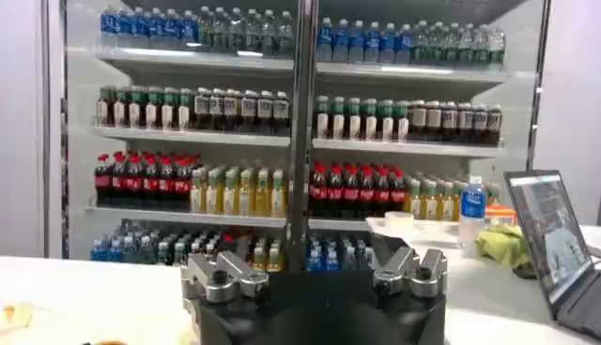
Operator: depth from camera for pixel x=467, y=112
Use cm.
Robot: 139.7 centimeters from the camera.
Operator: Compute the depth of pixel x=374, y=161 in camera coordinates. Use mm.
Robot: 1655 millimeters, roughly.
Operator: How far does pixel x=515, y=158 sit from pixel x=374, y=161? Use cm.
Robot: Straight line: 63.7 centimeters.
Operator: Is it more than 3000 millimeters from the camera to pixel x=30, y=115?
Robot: no
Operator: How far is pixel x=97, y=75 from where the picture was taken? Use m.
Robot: Depth: 1.409 meters.
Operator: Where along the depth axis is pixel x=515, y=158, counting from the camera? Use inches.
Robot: Close to 54.7 inches.
